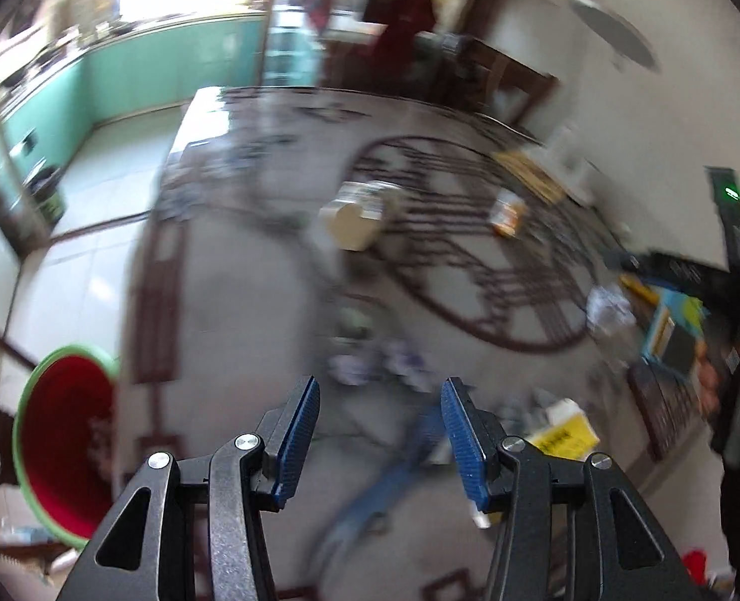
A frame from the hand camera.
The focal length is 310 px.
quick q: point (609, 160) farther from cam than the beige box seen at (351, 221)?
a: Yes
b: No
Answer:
a
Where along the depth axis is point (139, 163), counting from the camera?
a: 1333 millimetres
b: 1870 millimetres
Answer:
a
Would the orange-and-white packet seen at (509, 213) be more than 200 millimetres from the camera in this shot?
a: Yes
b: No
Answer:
a
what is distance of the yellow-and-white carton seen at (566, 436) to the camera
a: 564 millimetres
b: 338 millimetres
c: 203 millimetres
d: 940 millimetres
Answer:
c
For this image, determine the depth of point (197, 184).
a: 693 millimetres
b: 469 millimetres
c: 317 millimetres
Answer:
c
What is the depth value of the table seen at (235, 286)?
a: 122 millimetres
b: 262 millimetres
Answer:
b
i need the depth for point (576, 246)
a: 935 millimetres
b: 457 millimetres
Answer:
b
